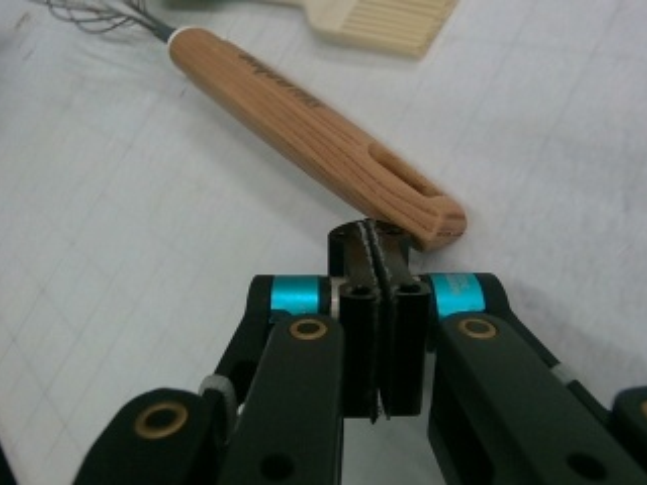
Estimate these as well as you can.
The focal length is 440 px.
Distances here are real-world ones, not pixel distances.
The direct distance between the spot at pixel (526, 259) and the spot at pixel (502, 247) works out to 0.6 cm.
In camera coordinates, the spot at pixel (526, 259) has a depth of 9.3 cm.
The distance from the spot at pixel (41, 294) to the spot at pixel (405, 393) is 17.9 cm.
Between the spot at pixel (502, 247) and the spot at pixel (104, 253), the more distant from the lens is the spot at pixel (104, 253).
